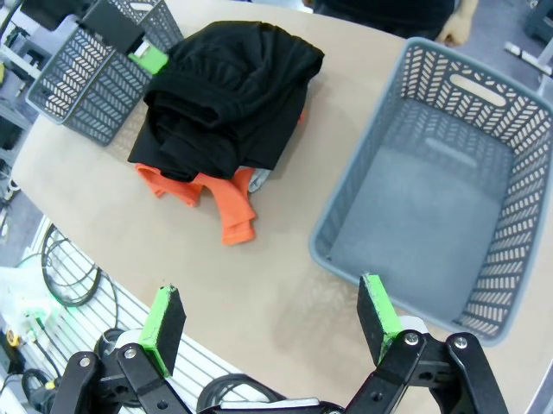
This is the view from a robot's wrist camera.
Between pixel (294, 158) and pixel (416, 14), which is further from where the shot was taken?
Pixel (416, 14), it's more distant.
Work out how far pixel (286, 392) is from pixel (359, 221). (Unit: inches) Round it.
It's about 10 inches.
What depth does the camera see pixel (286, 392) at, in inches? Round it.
Maybe 15 inches.
